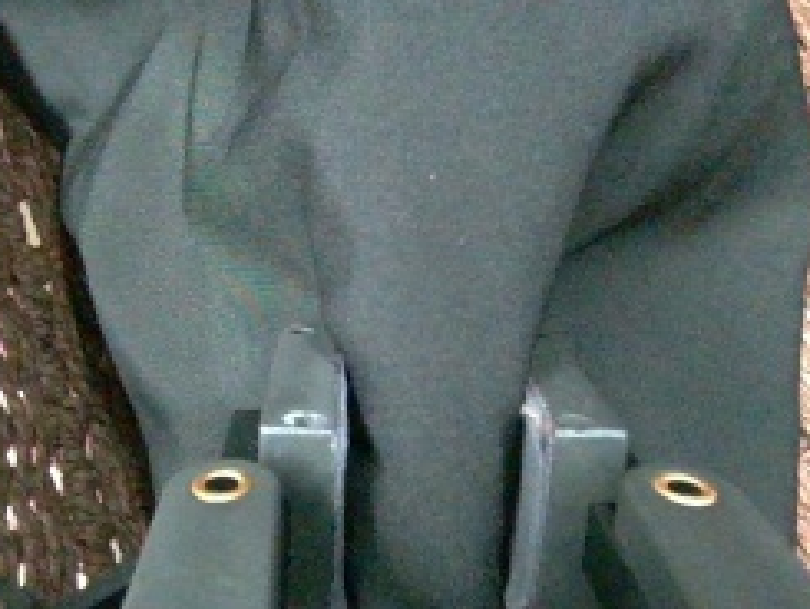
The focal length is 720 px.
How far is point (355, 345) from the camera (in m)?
0.082
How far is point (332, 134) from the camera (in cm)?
8.4
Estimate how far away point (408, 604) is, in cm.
8.0
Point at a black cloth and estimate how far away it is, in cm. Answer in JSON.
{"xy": [441, 143], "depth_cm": 8.2}
